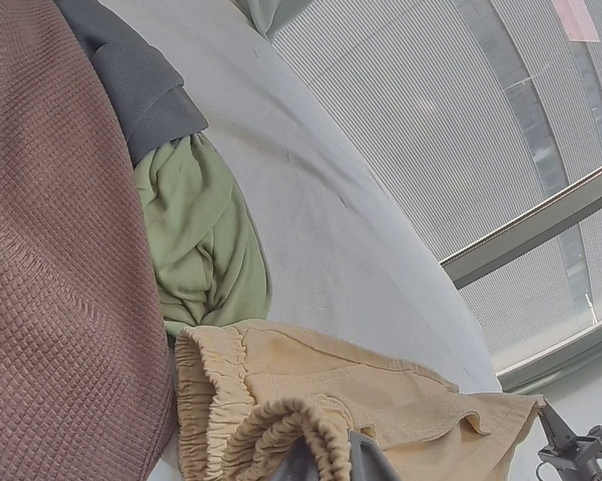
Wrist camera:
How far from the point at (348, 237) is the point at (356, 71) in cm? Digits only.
85.8
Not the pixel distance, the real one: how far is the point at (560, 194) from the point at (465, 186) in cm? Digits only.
51.2
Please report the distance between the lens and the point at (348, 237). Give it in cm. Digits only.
43.1
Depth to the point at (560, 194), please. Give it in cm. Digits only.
114.6
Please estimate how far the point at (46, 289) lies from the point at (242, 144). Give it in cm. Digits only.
26.6
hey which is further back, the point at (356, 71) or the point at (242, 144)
point at (356, 71)
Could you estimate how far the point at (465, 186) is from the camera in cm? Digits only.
120.6
